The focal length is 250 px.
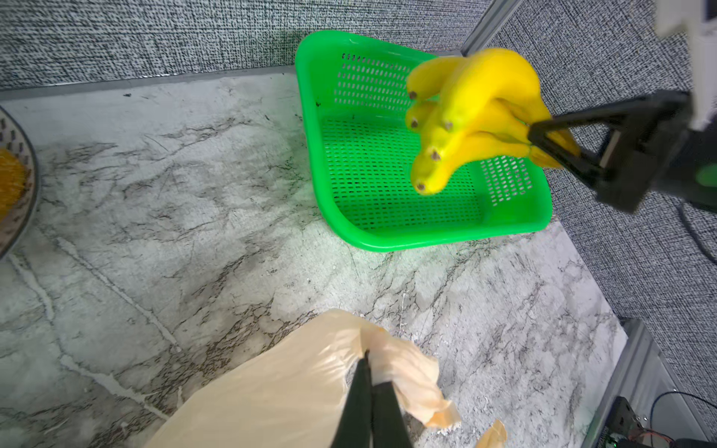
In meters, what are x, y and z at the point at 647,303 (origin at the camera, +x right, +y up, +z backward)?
(0.619, -0.154, -0.549)

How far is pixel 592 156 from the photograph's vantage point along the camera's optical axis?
0.20m

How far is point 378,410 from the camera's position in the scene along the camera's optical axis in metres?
0.07

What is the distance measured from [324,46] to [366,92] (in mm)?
94

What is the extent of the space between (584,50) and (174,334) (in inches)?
30.70

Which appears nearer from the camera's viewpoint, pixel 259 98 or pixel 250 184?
pixel 250 184

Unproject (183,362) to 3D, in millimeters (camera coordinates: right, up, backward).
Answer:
(-169, -116, -230)

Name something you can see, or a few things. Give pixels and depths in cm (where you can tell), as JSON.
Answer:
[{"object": "green basket", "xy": [369, 240], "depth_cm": 23.6}, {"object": "white slotted bowl", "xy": [28, 161]}]

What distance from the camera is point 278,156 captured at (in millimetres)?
329

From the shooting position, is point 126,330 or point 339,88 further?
point 339,88

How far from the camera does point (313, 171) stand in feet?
0.79

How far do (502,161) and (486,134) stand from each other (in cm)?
22.6

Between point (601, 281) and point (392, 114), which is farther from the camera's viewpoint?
point (601, 281)

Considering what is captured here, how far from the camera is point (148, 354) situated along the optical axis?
8.74 inches

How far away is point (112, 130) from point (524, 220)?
536 millimetres

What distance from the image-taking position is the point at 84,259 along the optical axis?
0.733 ft

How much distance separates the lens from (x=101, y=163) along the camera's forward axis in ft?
0.82

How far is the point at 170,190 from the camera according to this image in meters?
0.27
